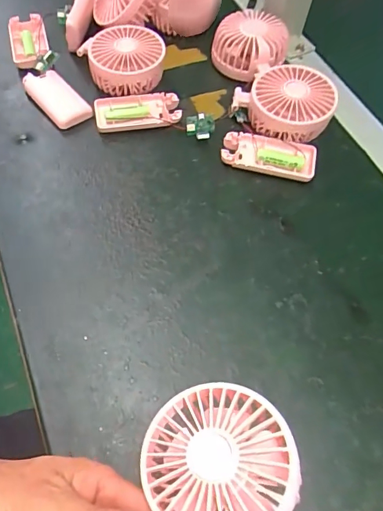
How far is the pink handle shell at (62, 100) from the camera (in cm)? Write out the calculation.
Endpoints: (29, 72), (77, 124)
True size ≈ 8.1 cm
Size in the image = √((77 - 29)² + (124 - 72)²) = 71 px
Focal length ≈ 430 px
Depth = focal length × true size / size in the image = 430 × 8.1 / 71 = 49.1 cm
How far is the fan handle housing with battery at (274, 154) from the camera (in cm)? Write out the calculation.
Endpoints: (221, 148), (315, 166)
True size ≈ 10.2 cm
Size in the image = √((315 - 221)² + (166 - 148)²) = 96 px
Depth = focal length × true size / size in the image = 430 × 10.2 / 96 = 45.7 cm
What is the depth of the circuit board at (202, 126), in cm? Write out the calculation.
Endpoints: (185, 126), (215, 126)
True size ≈ 3.2 cm
Size in the image = 215 - 185 = 30 px
Depth = focal length × true size / size in the image = 430 × 3.2 / 30 = 45.9 cm
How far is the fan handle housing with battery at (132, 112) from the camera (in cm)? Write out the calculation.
Endpoints: (95, 118), (182, 110)
True size ≈ 9.7 cm
Size in the image = √((182 - 95)² + (118 - 110)²) = 87 px
Depth = focal length × true size / size in the image = 430 × 9.7 / 87 = 47.9 cm
